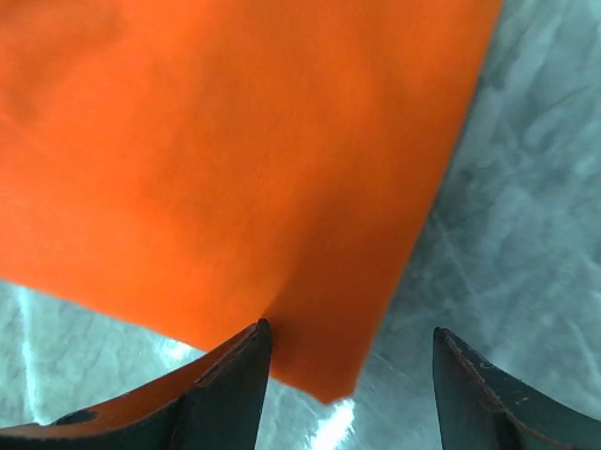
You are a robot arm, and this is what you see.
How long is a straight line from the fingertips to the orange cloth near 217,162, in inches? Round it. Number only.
3
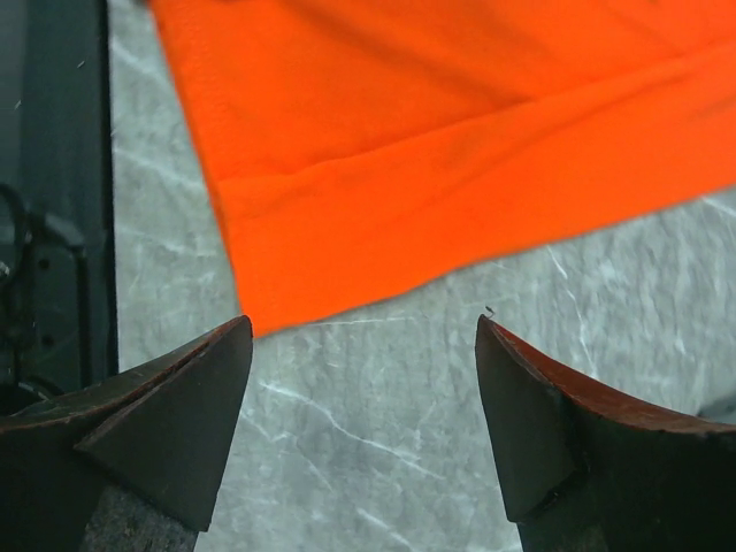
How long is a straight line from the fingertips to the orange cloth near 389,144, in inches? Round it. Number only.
6
